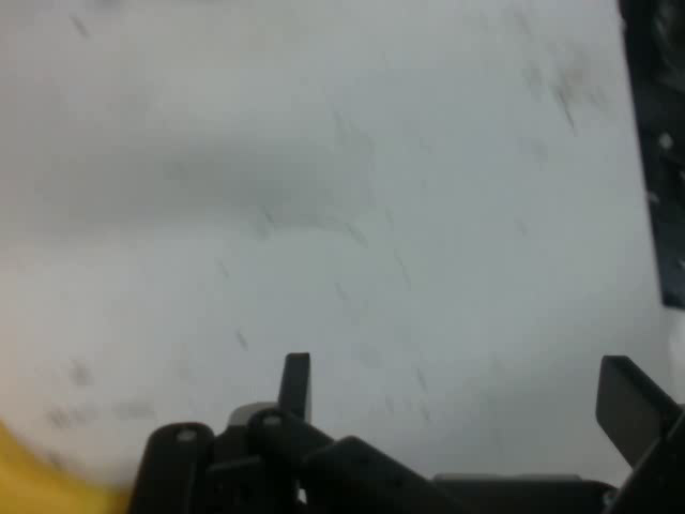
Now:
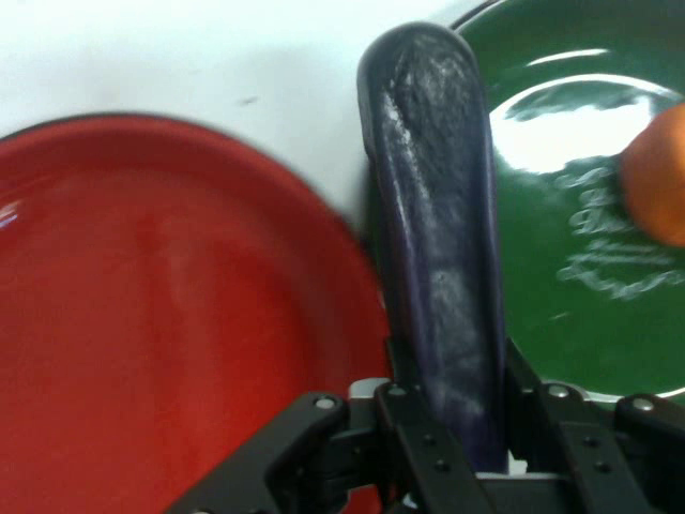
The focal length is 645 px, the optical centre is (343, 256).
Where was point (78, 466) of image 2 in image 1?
out of view
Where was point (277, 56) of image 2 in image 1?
out of view
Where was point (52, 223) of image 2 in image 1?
out of view
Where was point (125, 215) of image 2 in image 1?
out of view
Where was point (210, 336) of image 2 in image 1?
out of view
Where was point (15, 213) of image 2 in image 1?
out of view
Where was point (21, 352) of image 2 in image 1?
out of view
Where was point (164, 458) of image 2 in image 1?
out of view
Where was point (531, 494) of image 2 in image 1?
on the gripper
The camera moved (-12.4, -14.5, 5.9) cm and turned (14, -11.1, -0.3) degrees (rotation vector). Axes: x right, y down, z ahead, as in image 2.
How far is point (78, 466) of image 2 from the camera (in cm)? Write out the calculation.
Match in image 1: out of view, so can't triangulate
Depth by eye ≈ 29.1 cm
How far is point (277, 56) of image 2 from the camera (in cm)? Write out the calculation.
Match in image 1: out of view, so can't triangulate
Depth by eye ≈ 32.1 cm
